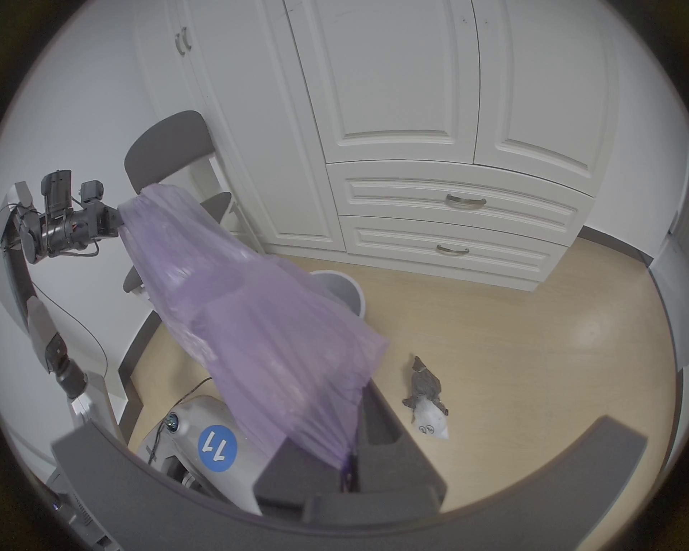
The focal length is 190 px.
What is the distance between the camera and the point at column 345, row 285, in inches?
Maybe 19.4 in.
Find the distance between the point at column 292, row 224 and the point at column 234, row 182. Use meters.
Best guess: 0.318 m.
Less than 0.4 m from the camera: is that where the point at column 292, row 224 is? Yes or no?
No.
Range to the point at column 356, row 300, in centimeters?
45.7 cm or so.
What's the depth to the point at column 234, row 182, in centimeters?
66.1 cm.
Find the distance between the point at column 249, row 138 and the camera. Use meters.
0.487 m, roughly.
